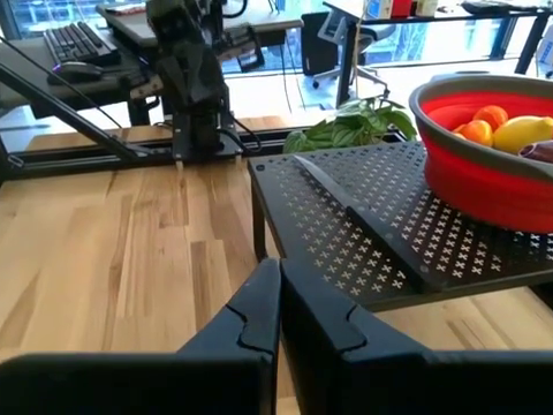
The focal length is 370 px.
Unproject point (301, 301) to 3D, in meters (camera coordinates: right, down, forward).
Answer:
(0.005, 0.020, 0.079)

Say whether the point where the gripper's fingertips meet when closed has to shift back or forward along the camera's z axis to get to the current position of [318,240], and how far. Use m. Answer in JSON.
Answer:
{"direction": "forward", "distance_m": 0.199}

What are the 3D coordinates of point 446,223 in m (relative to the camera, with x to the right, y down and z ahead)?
(0.141, 0.013, 0.325)

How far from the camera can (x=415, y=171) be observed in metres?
0.394

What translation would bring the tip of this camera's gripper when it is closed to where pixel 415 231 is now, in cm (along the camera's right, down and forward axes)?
(11.0, 0.1, 20.4)

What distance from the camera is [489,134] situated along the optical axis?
1.124ft

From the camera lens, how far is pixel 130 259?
472mm

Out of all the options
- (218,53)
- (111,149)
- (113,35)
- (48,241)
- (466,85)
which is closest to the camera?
(466,85)

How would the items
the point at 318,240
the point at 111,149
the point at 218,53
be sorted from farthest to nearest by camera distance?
the point at 111,149 > the point at 218,53 > the point at 318,240

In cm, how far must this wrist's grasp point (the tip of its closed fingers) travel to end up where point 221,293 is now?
34.1

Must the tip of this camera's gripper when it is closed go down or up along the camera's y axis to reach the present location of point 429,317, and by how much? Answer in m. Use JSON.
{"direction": "down", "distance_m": 0.101}

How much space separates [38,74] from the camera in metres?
0.798

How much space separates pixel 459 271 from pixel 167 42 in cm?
40.1

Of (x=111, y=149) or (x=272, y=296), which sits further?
(x=111, y=149)

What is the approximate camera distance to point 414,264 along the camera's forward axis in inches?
10.80

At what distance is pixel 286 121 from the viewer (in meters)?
0.820

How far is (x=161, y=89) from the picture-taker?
1.528ft

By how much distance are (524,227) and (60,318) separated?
45.3cm

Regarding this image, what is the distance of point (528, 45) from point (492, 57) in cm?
108.3

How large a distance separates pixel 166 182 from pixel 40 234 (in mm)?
204

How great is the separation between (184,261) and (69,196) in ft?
0.840

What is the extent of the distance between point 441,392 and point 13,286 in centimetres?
51.9

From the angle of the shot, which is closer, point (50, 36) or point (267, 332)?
point (267, 332)

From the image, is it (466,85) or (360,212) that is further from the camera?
(466,85)

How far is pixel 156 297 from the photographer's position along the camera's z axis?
0.424 m

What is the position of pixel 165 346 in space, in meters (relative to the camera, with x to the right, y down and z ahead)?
(-0.114, 0.142, 0.375)

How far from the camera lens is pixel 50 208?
0.553 metres
